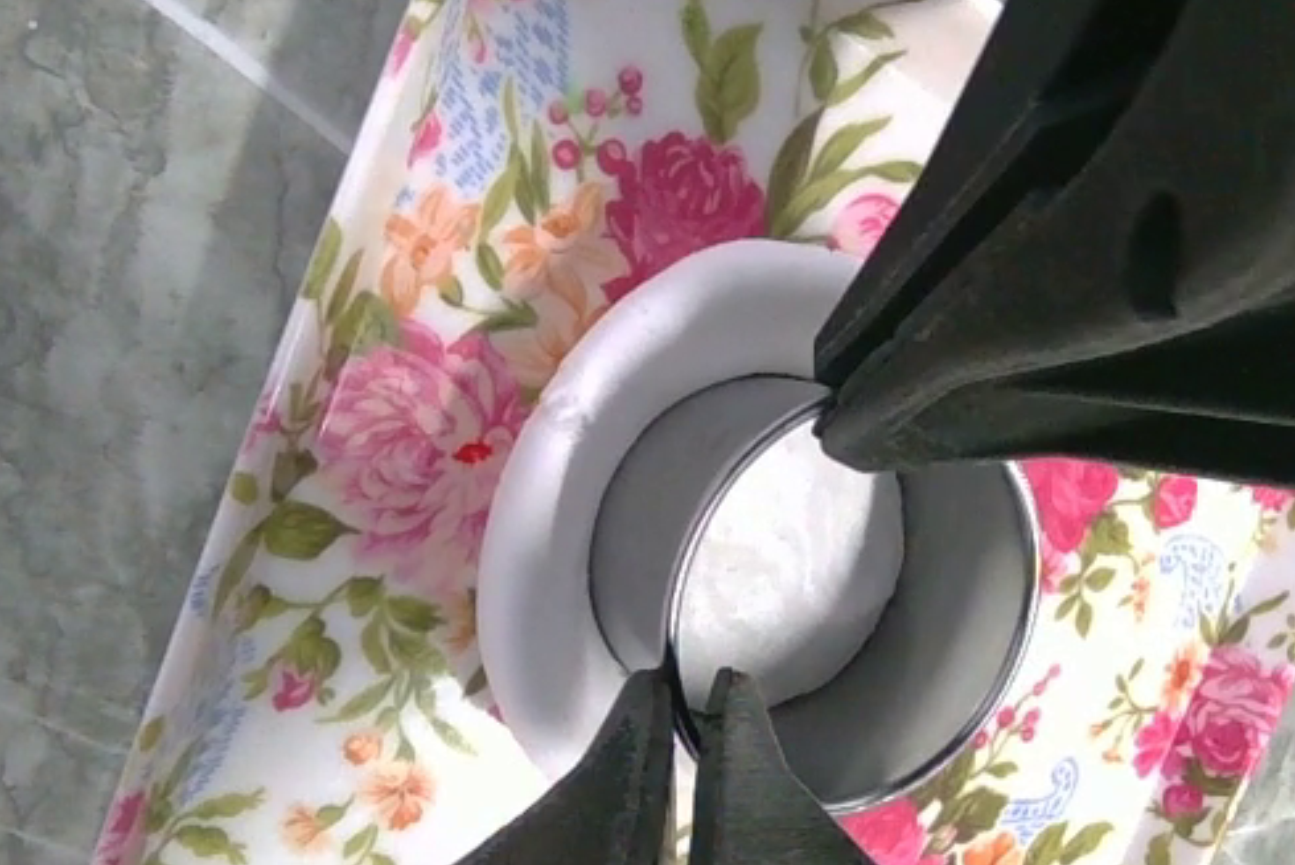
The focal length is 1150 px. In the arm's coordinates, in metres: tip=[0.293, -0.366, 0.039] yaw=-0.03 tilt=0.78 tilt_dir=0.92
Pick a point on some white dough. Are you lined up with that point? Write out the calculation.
White dough: at (796, 559)
Where the gripper would land, going straight down: (609, 624)
Offset right in the picture ≈ 0.026 m
Offset up in the picture ≈ 0.010 m
Picture right, in the arm's axes = (cos(yaw), sin(yaw)) = (cos(-0.03), sin(-0.03)) = (1.000, -0.030)
Picture up, in the arm's axes = (-sin(yaw), cos(yaw)) = (0.030, 1.000)
Move = offset right · picture right + offset up · picture up = 0.026 · (1.000, -0.030) + 0.010 · (0.030, 1.000) = (0.026, 0.009) m
Goal = tip + move = (0.293, -0.366) + (0.026, 0.009) = (0.319, -0.357) m
Distance to move = √(0.026² + 0.009²) = 0.028 m
Lined up (within 0.02 m)? 0.028 ≥ 0.02, so no
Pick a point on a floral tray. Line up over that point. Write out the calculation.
Floral tray: at (672, 88)
Where the gripper would land, going straight down: (609, 624)
Offset right in the picture ≈ 0.010 m
Offset up in the picture ≈ 0.076 m
Picture right, in the arm's axes = (cos(yaw), sin(yaw)) = (cos(-0.03), sin(-0.03)) = (1.000, -0.030)
Picture up, in the arm's axes = (-sin(yaw), cos(yaw)) = (0.030, 1.000)
Move = offset right · picture right + offset up · picture up = 0.010 · (1.000, -0.030) + 0.076 · (0.030, 1.000) = (0.012, 0.076) m
Goal = tip + move = (0.293, -0.366) + (0.012, 0.076) = (0.305, -0.290) m
Distance to move = √(0.012² + 0.076²) = 0.077 m
Lined up already (within 0.02 m)? 0.077 ≥ 0.02, so no
